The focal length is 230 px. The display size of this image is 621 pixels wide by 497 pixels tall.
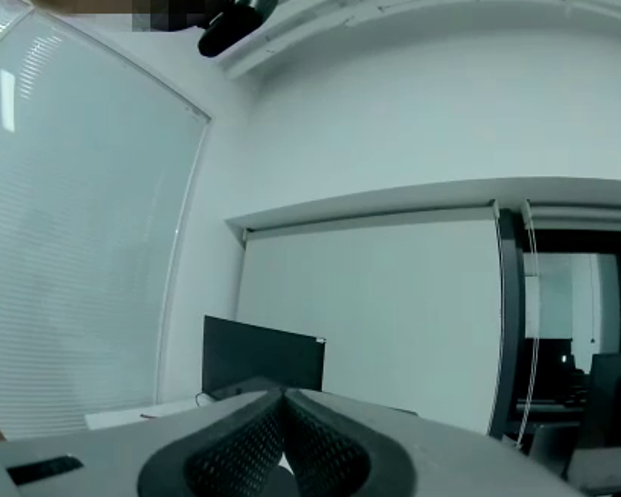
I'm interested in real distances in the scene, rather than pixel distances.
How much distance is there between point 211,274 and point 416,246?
43.54 inches

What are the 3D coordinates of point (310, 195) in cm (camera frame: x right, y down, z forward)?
(0.2, -25.8, 111.1)

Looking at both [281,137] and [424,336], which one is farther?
[281,137]

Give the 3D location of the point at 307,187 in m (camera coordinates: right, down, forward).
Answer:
(-0.012, -0.304, 1.138)

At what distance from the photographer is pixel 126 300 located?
0.856 m

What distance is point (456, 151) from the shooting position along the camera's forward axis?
0.846 m

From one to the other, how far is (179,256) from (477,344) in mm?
1426

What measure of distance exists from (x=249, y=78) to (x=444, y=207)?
6.144 ft

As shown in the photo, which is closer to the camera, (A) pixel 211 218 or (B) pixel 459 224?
(B) pixel 459 224

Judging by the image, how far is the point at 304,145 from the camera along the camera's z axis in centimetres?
126.8

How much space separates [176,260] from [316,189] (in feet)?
2.692

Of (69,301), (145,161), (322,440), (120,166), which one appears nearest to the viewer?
(322,440)

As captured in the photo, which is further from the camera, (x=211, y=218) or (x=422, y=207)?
(x=211, y=218)

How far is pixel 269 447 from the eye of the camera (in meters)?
0.076

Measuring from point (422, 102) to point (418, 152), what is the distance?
12.52 inches

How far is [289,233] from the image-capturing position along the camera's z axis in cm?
129.2

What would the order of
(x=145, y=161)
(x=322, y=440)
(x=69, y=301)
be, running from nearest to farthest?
1. (x=322, y=440)
2. (x=69, y=301)
3. (x=145, y=161)

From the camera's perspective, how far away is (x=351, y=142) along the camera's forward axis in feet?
3.640

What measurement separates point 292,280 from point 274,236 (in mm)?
308

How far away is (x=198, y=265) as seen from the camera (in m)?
1.212

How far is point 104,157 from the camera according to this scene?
2.618 ft

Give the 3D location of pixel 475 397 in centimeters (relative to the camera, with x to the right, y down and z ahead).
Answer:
(63.5, 52.9, 66.7)

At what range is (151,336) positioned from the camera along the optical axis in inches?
36.83
